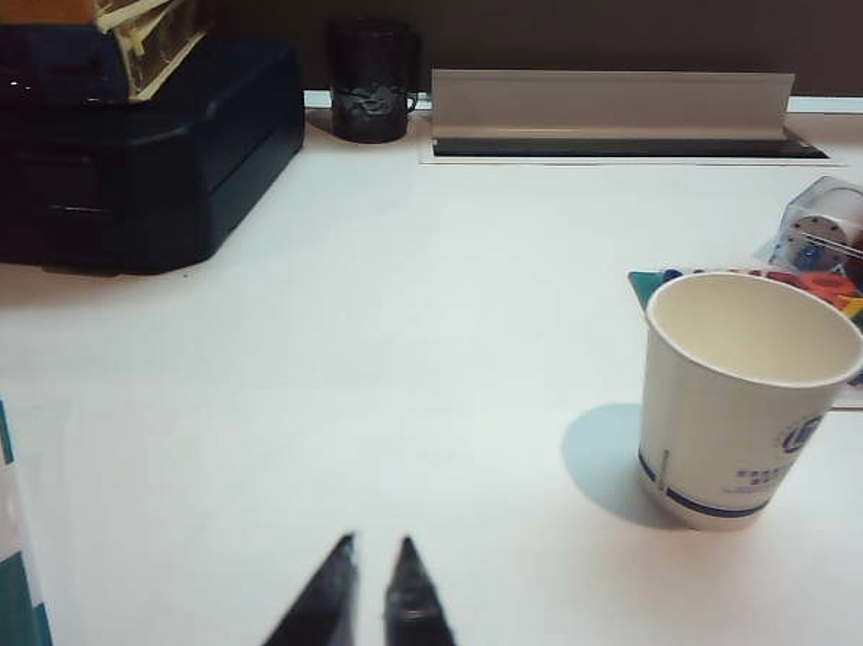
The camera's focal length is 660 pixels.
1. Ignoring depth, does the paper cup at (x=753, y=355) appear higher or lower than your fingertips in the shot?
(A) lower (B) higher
B
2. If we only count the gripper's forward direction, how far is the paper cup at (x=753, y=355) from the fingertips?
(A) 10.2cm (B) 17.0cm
B
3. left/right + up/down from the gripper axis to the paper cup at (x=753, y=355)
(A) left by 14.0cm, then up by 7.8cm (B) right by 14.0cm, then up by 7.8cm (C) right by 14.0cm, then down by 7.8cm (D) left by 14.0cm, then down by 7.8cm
C
